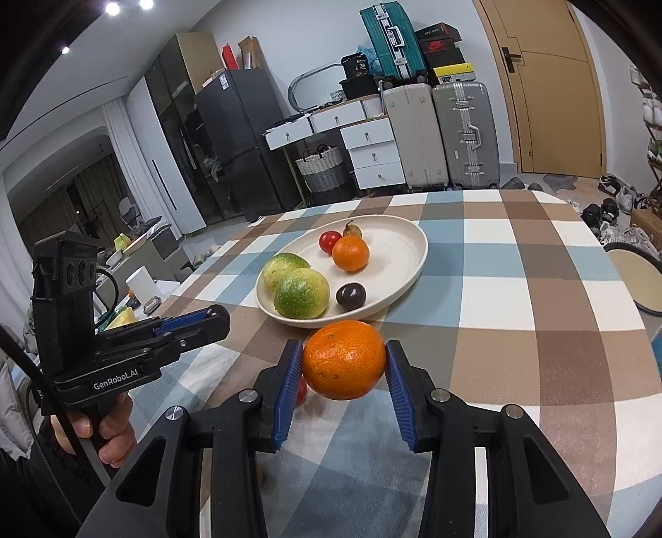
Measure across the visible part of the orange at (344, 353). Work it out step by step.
Real size ~ 3.7 cm
Opposite edges: (344, 320), (344, 400)
Size in the image = 400 - 320 = 80 px
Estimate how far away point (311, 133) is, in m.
1.543
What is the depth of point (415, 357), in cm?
17.9
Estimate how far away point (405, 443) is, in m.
0.130
